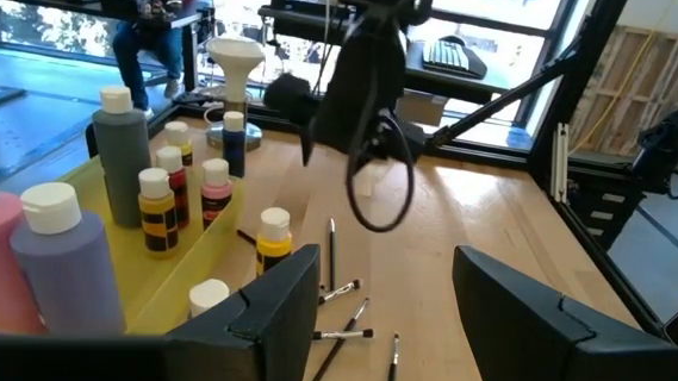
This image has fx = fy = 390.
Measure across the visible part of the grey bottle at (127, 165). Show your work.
Real size ≈ 16.2 cm
Opposite edges: (113, 87), (139, 226)
Apparent size = √((139 - 113)² + (226 - 87)²) = 141 px
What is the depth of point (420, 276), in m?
0.472
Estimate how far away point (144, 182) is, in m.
0.384
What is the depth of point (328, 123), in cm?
36.7
